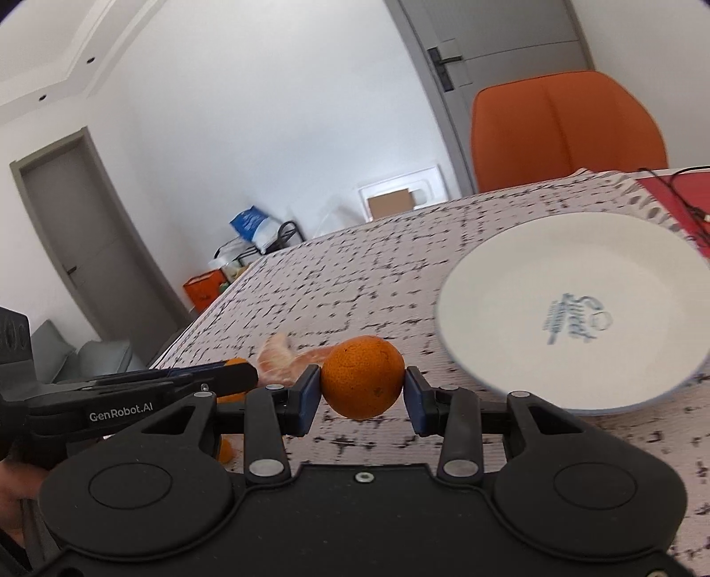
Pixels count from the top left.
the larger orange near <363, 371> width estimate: 0.032 metres
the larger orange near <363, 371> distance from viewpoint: 0.119 metres
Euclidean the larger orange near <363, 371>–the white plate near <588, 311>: 0.183 metres
